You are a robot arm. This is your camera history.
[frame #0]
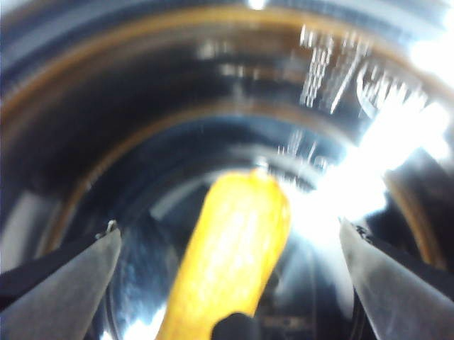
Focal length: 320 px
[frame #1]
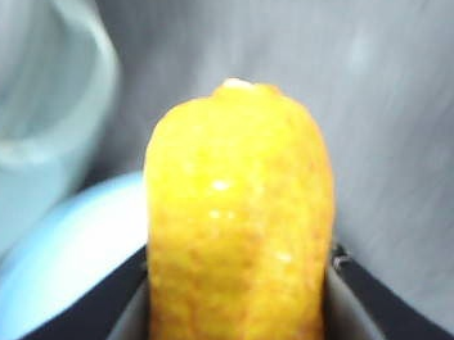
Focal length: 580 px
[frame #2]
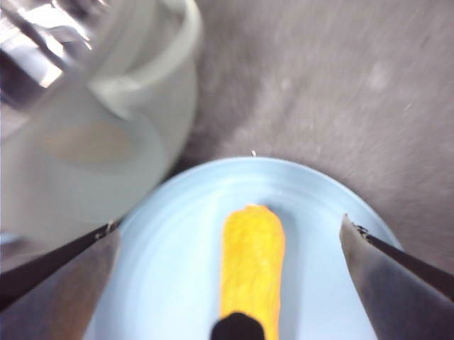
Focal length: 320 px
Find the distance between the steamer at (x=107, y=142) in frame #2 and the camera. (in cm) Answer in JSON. {"answer_cm": 17.6}
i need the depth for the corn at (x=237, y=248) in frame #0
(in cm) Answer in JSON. {"answer_cm": 12.1}
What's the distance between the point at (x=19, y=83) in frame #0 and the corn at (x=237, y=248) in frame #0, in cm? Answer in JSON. {"answer_cm": 10.1}
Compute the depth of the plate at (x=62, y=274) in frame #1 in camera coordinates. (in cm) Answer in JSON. {"answer_cm": 31.9}
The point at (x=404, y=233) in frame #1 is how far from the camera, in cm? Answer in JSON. {"answer_cm": 32.0}
